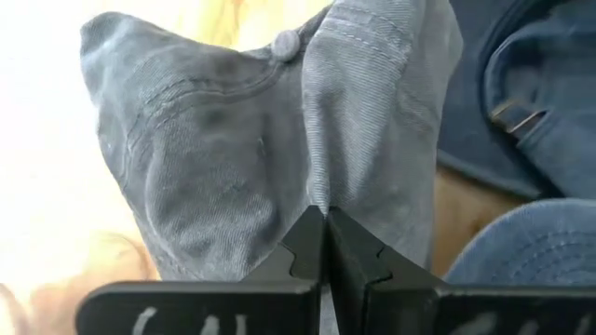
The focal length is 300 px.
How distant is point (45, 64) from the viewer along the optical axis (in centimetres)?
22.7

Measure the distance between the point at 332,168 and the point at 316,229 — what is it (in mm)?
29

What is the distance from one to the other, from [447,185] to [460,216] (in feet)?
0.074

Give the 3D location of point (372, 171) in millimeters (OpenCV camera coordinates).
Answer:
(26, 0, 108)

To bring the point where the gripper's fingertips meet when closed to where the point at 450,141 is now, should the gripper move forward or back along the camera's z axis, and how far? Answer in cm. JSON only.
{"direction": "forward", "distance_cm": 9.3}

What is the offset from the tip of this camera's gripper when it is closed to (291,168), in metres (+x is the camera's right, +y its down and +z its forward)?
(-0.013, -0.020, 0.010)

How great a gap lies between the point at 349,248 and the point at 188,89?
0.083 metres

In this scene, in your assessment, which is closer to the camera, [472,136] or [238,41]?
[472,136]

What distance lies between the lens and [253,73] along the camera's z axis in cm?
12.7

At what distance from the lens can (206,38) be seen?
0.227 m

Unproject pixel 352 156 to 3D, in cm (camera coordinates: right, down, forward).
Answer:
(1.9, -0.5, 10.8)

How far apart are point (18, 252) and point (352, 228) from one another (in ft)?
0.875

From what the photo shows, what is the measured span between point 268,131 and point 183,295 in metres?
0.095

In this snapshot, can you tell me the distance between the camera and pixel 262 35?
22.6cm

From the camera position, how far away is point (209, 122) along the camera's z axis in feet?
0.381

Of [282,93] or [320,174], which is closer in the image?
[320,174]

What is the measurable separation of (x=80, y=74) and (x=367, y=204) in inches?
9.45

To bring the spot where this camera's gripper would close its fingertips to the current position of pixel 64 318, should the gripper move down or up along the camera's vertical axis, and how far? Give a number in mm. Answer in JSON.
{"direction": "down", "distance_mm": 90}

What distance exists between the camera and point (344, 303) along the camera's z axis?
7.9 cm

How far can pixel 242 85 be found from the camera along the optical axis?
0.408ft

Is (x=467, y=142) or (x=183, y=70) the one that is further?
(x=467, y=142)

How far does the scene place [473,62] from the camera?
202 millimetres

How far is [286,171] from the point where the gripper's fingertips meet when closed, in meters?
0.026

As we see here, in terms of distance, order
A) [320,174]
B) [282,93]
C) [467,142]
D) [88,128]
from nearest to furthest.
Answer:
[320,174]
[282,93]
[467,142]
[88,128]

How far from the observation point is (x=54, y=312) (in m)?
0.220

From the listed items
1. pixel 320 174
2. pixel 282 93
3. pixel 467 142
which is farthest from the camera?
pixel 467 142

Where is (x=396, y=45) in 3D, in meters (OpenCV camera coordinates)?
(0.034, -0.044, 0.105)
